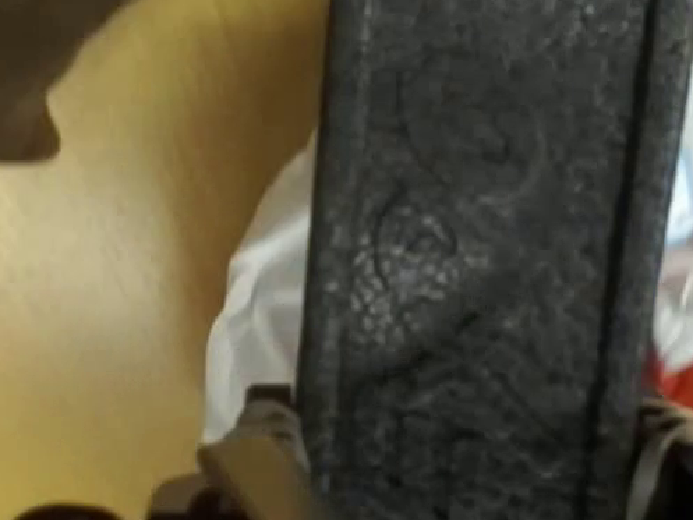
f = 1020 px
Quick one: point (398, 365) or point (28, 402), which is farther out from the camera?

point (28, 402)

Would you say point (9, 399) or point (681, 430) is farther from the camera?

point (9, 399)

Tell me the distance from the viewpoint to point (386, 200). Use m.

~0.142 m

Find the depth of point (264, 261). Use m.

~0.252 m

Tell me how far into the scene point (617, 262) sits, measured from the camera. Use m.

~0.144 m

Kindly provide the distance between point (264, 261) and point (681, 430). Use m.

~0.123 m

